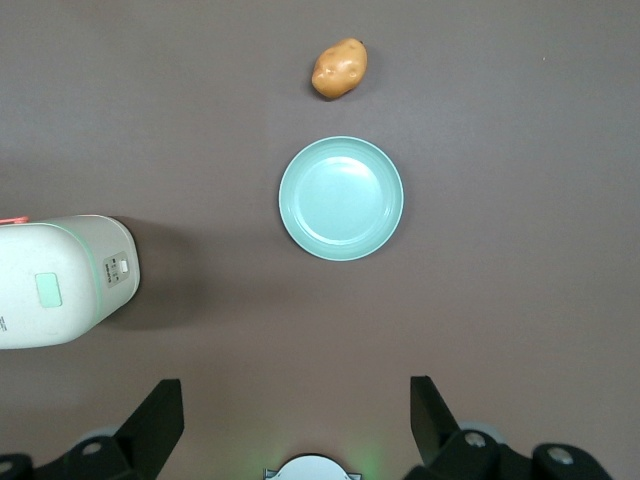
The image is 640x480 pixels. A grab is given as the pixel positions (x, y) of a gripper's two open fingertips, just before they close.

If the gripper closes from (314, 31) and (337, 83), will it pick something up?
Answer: No

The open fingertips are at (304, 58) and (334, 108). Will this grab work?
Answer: No

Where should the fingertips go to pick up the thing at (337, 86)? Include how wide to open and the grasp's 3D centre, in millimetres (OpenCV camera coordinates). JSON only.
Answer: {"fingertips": [[327, 44], [352, 97]], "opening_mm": 85, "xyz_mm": [23, -256, 580]}

